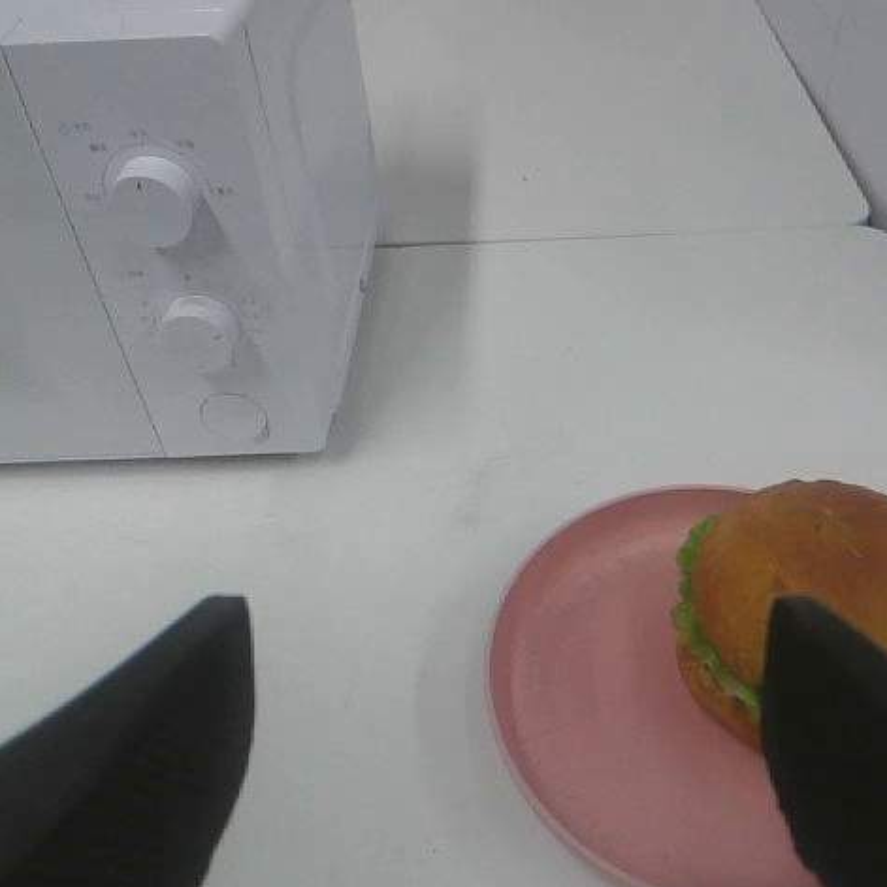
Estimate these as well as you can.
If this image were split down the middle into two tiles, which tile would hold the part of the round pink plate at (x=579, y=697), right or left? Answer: Right
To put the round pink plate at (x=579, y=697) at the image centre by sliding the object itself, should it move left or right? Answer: Left
